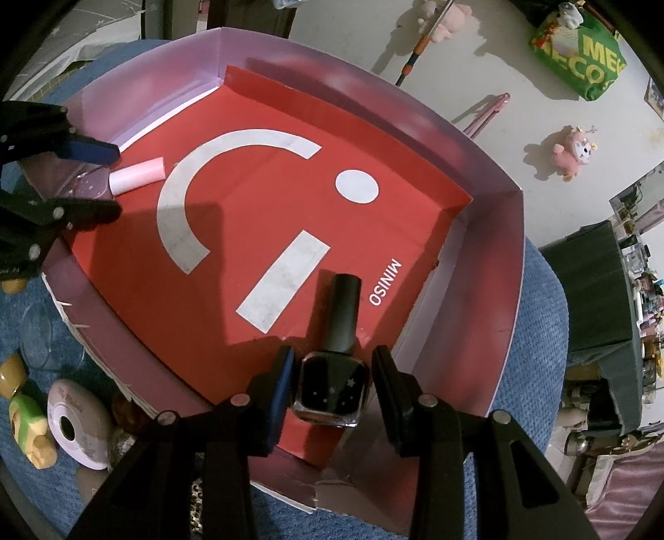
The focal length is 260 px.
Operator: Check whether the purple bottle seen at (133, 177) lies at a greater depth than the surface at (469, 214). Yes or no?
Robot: no
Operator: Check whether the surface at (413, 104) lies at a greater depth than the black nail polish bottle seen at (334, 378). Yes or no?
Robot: yes
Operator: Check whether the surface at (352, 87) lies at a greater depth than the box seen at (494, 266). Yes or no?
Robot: yes
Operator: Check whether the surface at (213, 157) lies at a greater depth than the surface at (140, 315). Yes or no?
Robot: yes
